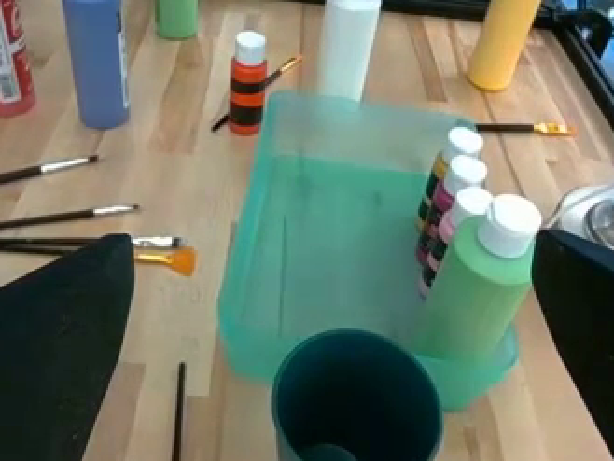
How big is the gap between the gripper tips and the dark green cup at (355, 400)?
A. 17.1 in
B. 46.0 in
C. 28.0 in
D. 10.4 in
D.
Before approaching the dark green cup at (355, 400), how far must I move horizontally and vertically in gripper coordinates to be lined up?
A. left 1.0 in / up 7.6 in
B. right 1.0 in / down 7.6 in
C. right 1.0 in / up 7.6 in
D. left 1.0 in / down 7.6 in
B.
